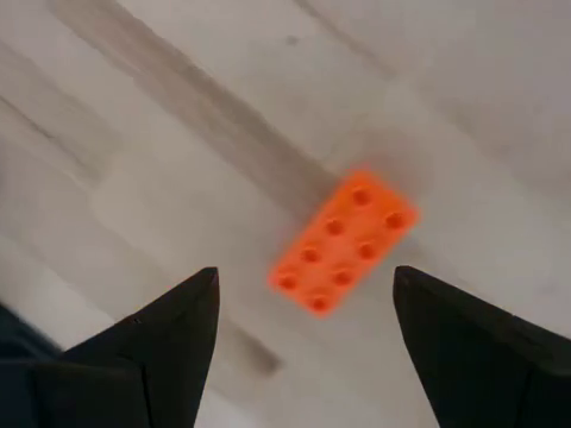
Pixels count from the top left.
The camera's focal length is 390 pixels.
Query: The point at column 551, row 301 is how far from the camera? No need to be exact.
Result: 177 millimeters from the camera.
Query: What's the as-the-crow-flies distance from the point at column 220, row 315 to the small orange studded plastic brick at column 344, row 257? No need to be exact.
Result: Close to 82 millimeters.
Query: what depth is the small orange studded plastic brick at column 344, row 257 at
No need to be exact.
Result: Around 163 millimeters.
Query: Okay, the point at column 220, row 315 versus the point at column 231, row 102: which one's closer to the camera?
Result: The point at column 231, row 102.
